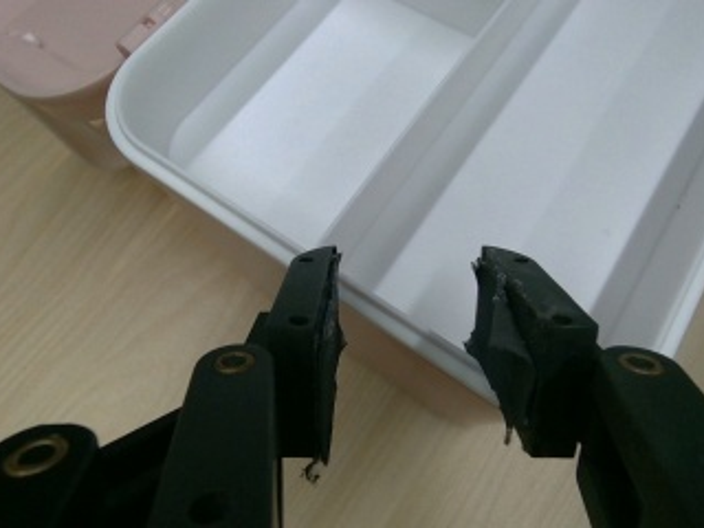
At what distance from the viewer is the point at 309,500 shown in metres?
0.213

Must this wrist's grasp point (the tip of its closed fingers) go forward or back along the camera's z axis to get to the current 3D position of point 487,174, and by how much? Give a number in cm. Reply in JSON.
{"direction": "forward", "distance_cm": 11.2}

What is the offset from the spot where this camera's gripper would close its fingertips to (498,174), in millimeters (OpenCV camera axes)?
(55, -49, 111)

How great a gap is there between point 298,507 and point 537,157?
0.195 m

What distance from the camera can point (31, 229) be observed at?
270mm

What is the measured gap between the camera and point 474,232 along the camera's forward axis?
218mm

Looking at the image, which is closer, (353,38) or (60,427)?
(60,427)

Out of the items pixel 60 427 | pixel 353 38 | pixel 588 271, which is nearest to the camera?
pixel 60 427

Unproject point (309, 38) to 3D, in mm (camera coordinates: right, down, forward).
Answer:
(-24, -127, 267)

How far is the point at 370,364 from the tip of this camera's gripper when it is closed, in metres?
0.124

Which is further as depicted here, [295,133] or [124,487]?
[295,133]

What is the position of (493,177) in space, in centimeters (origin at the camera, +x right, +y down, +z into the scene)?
(6.7, -4.1, 22.3)

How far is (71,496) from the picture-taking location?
0.171 feet

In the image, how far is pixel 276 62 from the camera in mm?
260

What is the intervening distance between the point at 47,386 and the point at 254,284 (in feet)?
0.365

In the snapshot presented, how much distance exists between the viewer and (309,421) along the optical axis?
3.07 inches

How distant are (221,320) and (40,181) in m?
0.142

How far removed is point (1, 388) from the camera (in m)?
0.238

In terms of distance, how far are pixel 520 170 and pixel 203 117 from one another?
0.161 m

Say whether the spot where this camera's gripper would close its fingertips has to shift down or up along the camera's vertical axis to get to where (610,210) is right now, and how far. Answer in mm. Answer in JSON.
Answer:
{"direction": "up", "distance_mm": 31}

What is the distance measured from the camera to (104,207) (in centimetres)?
27.2

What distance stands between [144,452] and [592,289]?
194mm

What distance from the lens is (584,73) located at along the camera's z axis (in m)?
0.234

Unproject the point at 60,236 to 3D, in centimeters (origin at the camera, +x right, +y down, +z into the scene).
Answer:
(-16.1, -1.5, 26.7)

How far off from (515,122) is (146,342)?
0.214 metres

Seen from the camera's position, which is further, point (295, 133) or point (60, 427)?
point (295, 133)

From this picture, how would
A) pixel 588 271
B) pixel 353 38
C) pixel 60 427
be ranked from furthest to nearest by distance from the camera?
pixel 353 38 > pixel 588 271 > pixel 60 427
